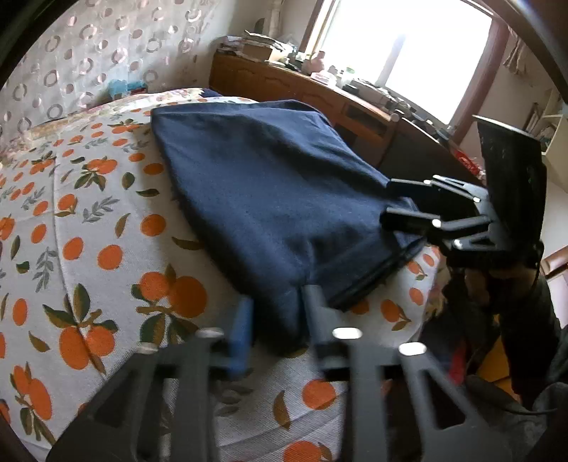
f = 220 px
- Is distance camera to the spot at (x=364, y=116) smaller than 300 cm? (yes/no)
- Yes.
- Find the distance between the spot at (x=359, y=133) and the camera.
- 112.4 cm.
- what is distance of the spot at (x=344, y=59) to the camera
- 125.3 cm.
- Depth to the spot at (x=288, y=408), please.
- 9.5 cm.
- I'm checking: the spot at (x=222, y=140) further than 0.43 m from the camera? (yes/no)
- No.
